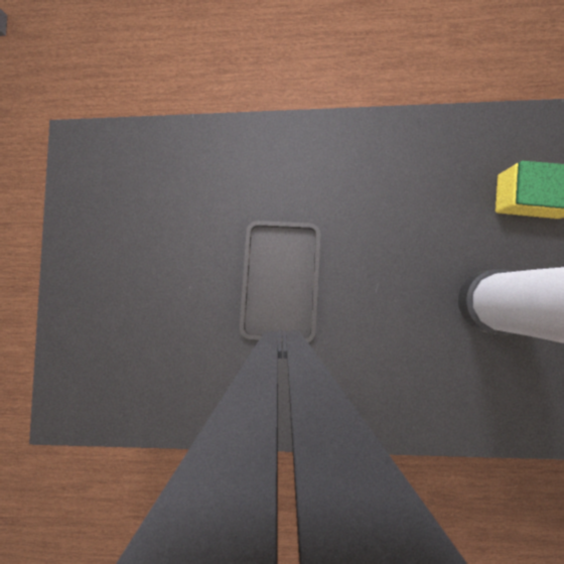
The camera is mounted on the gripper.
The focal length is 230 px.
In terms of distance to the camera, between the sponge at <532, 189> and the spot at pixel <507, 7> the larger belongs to the spot at pixel <507, 7>.
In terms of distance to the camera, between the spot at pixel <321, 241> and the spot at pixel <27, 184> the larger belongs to the spot at pixel <27, 184>.
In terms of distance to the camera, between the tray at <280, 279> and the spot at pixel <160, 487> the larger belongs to the spot at pixel <160, 487>.
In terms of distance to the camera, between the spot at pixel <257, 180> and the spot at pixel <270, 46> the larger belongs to the spot at pixel <270, 46>.
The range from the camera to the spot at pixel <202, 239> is 36 centimetres.
